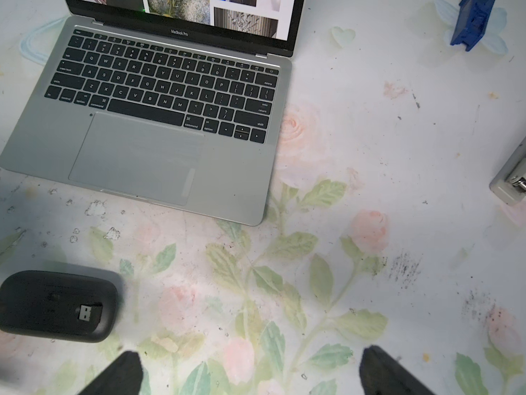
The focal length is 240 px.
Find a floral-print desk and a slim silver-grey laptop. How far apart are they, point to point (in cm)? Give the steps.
Floral-print desk: at (305, 259), depth ≈ 26.3 cm
Slim silver-grey laptop: at (232, 177), depth ≈ 27.9 cm
Gap across the image ≈ 11.8 cm
Depth gap = 27.9 − 26.3 = 1.6 cm
Straight-line distance = √(gap across the image² + depth gap²) = √(11.8² + 1.6²) = 11.9 cm
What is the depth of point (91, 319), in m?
0.23
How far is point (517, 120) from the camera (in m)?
0.31
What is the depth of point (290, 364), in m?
0.24
